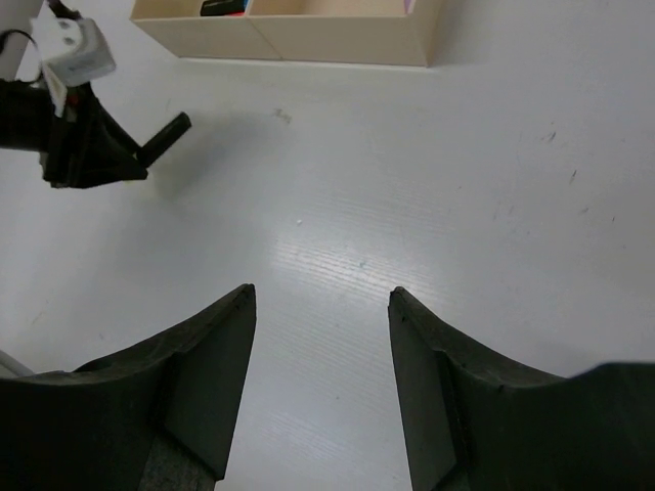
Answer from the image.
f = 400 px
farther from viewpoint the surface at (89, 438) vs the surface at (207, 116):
The surface at (207, 116).
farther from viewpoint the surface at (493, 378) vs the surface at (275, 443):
The surface at (275, 443).
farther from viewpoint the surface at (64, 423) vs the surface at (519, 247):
The surface at (519, 247).
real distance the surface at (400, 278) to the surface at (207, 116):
30.4 cm.
